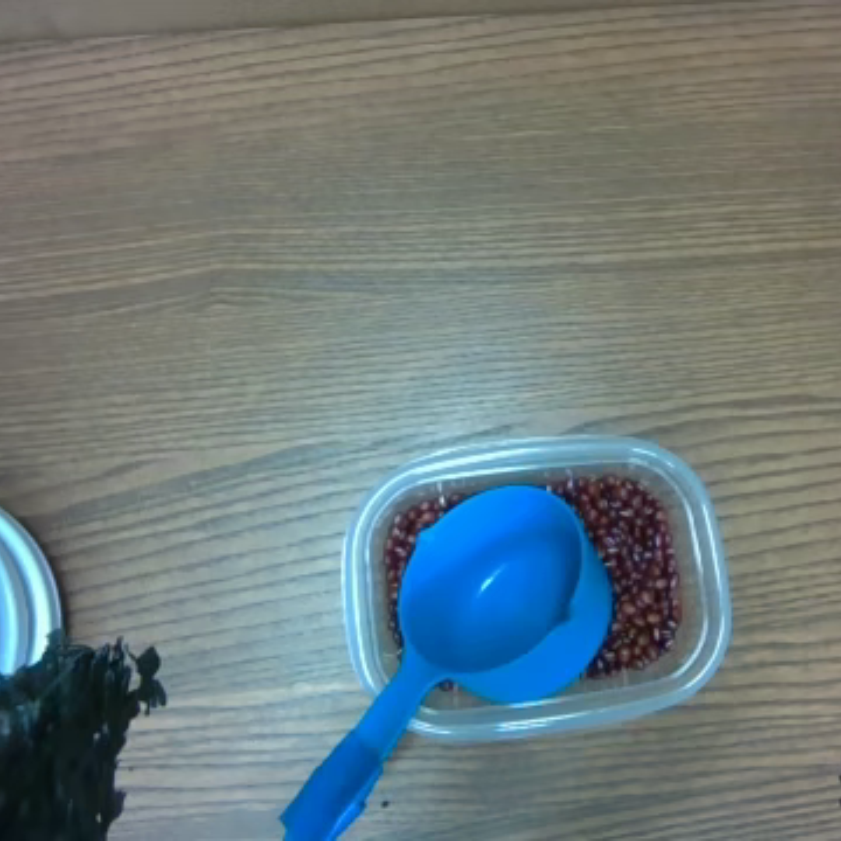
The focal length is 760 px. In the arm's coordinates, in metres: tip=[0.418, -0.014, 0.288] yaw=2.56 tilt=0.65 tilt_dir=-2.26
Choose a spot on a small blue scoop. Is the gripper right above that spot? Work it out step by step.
Small blue scoop: pixel (505, 594)
Where the gripper would land: (464, 620)
Gap right in the image ≈ 0.015 m
Gap up in the image ≈ 0.010 m
Image right, in the arm's axes = (cos(yaw), sin(yaw)) = (cos(2.56), sin(2.56)) = (-0.836, 0.549)
Image up, in the arm's axes = (-sin(yaw), cos(yaw)) = (-0.549, -0.836)
Move = gap right × image right + gap up × image up = 0.015 × (-0.836, 0.549) + 0.010 × (-0.549, -0.836) = (-0.018, 0.000) m
Target = tip + move = (0.418, -0.014) + (-0.018, 0.000) = (0.400, -0.014) m
Distance to move = √((-0.018)² + 0.000²) = 0.018 m
Lined up (within 0.02 m)? 0.018 < 0.02, so yes
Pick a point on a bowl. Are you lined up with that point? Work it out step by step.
Bowl: pixel (475, 468)
Where the gripper would land: (464, 620)
Gap right in the image ≈ 0.003 m
Gap up in the image ≈ 0.062 m
Image right, in the arm's axes = (cos(yaw), sin(yaw)) = (cos(2.56), sin(2.56)) = (-0.836, 0.549)
Image up, in the arm's axes = (-sin(yaw), cos(yaw)) = (-0.549, -0.836)
Move = gap right × image right + gap up × image up = 0.003 × (-0.836, 0.549) + 0.062 × (-0.549, -0.836) = (-0.037, -0.050) m
Target = tip + move = (0.418, -0.014) + (-0.037, -0.050) = (0.381, -0.064) m
Distance to move = √((-0.037)² + (-0.050)²) = 0.062 m
Lined up (within 0.02 m)? 0.062 ≥ 0.02, so no
